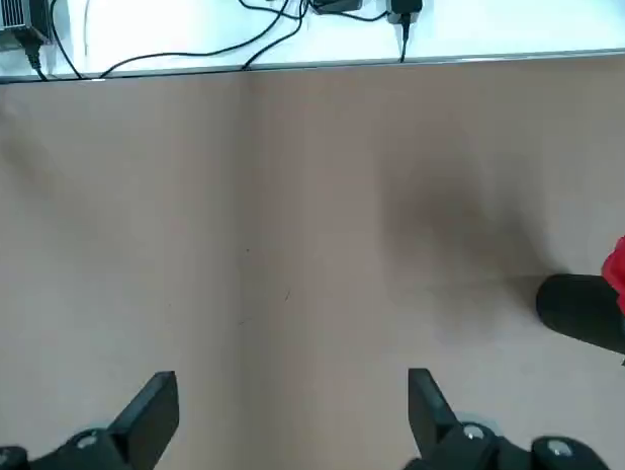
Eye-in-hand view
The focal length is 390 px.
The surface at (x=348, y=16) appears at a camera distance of 67.3 centimetres.
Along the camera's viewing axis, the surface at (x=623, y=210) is 63.3 centimetres out.
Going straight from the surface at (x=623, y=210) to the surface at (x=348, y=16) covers 56.4 centimetres.
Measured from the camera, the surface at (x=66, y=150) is 66.6 centimetres away.
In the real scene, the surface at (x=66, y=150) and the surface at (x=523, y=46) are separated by 80.1 centimetres, point to point.
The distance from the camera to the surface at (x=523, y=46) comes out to 66.1 centimetres.
